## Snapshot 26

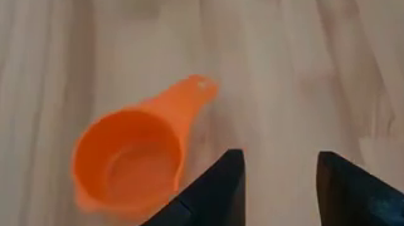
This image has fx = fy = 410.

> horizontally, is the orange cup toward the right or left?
Left
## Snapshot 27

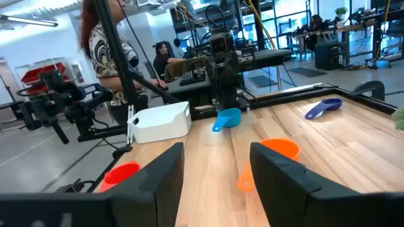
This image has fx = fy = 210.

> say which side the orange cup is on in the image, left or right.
Right
